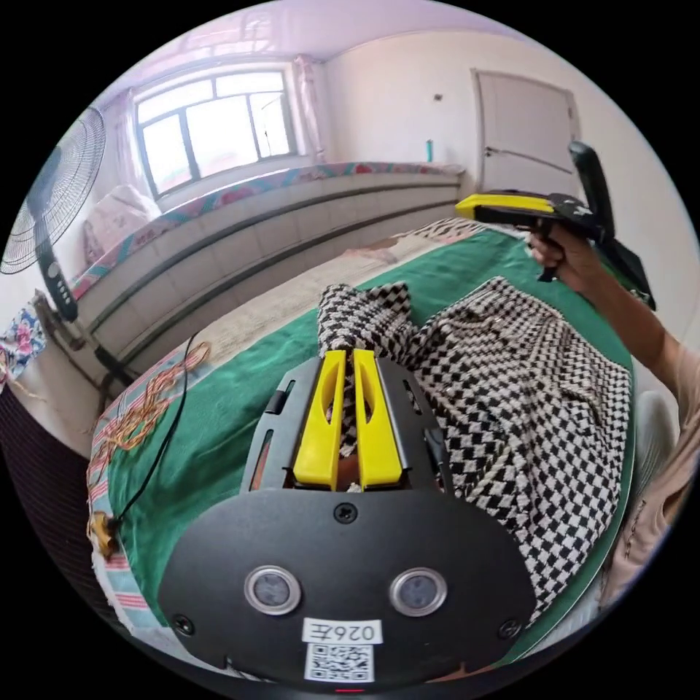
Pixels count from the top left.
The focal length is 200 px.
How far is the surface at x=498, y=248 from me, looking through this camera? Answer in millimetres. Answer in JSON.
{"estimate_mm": 654}

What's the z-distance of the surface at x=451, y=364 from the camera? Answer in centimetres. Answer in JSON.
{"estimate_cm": 29}

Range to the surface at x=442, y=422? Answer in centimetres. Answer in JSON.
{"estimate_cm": 25}

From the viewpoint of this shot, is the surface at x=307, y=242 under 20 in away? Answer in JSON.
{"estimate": false}

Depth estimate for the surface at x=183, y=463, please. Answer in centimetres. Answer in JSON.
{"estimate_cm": 24}

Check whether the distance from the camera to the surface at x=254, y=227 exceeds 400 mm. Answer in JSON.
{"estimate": true}

